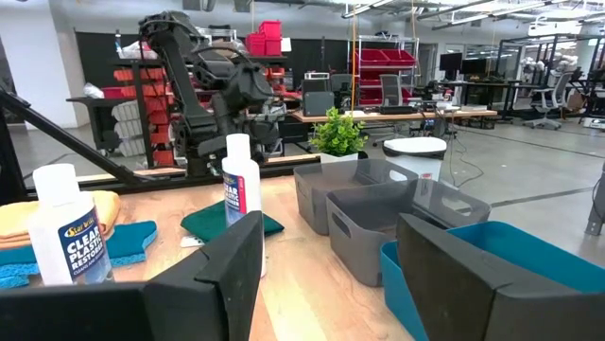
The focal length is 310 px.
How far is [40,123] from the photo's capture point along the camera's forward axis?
1.931 ft

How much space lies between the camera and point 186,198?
2.135 feet

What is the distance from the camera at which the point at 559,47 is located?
523.3cm

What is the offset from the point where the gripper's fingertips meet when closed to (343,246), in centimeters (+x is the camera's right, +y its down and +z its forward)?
(4.3, 8.1, 29.8)

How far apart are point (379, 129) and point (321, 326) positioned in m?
5.302

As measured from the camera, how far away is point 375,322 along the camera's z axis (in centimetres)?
32.3

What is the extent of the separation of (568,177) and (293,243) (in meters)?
3.983

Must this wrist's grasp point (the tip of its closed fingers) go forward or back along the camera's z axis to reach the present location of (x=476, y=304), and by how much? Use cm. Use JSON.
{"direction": "back", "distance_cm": 4.4}

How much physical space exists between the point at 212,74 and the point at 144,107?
2191 millimetres

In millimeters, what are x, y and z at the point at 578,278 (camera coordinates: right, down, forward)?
(271, 105, 298)

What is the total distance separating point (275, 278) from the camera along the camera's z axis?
1.286 ft

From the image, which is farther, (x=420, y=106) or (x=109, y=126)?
(x=109, y=126)

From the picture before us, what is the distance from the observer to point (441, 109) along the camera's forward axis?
8.582 ft

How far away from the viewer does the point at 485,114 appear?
8.694 feet

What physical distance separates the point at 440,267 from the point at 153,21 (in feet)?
2.485

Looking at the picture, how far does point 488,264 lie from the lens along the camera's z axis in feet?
0.224

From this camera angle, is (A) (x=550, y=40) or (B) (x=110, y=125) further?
(A) (x=550, y=40)

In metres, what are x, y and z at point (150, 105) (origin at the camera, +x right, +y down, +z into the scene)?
(-1.224, -0.531, 2.436)

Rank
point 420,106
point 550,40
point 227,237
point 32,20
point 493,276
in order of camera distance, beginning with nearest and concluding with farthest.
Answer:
point 493,276 < point 227,237 < point 420,106 < point 32,20 < point 550,40

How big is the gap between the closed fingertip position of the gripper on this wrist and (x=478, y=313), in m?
0.053

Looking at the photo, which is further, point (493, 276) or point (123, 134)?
point (123, 134)

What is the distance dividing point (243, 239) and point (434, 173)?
7.553 feet

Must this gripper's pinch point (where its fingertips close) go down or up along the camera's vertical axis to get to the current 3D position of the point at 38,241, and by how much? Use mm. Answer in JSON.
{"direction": "down", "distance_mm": 35}

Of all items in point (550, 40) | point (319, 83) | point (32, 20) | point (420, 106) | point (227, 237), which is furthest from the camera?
point (550, 40)

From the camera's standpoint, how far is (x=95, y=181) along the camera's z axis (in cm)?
69.2

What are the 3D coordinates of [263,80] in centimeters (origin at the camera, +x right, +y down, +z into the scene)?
(-7.1, -15.9, 53.6)

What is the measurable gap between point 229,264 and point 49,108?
18.479ft
